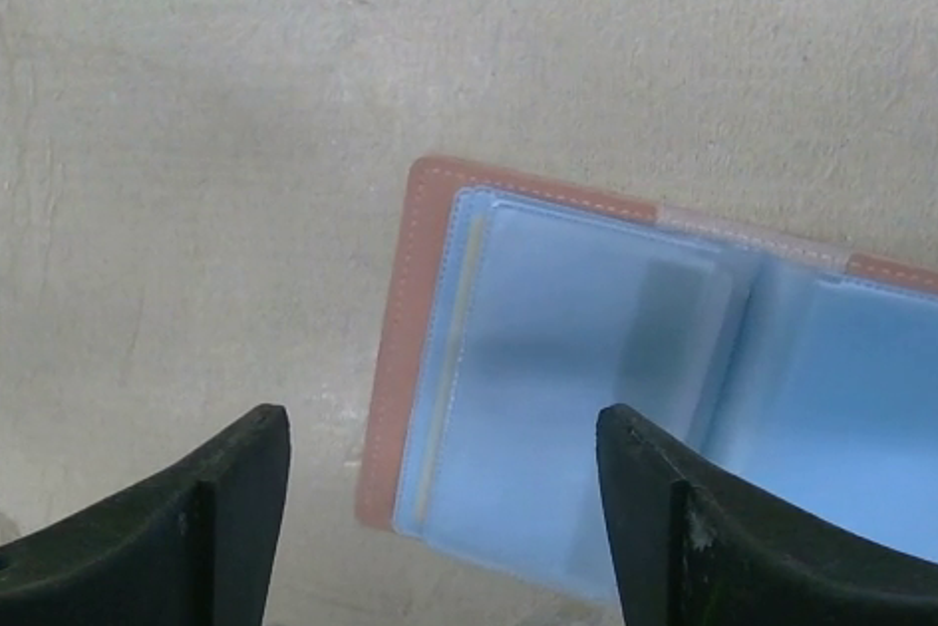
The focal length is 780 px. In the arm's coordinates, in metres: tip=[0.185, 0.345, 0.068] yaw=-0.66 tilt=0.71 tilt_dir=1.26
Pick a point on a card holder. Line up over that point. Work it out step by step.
Card holder: pixel (704, 392)
Where the gripper would land: (497, 362)
Error right in the image ≈ 0.050 m
Error up in the image ≈ -0.004 m
Image right, in the arm's axes = (cos(yaw), sin(yaw)) = (cos(-0.66), sin(-0.66)) = (0.790, -0.613)
Image up, in the arm's axes = (-sin(yaw), cos(yaw)) = (0.613, 0.790)
Move = error right · image right + error up · image up = 0.050 · (0.790, -0.613) + (-0.004) · (0.613, 0.790) = (0.037, -0.034) m
Goal = tip + move = (0.185, 0.345) + (0.037, -0.034) = (0.222, 0.311) m
Distance to move = √(0.037² + (-0.034)²) = 0.050 m
Lined up to begin with (within 0.02 m)? 0.050 ≥ 0.02, so no
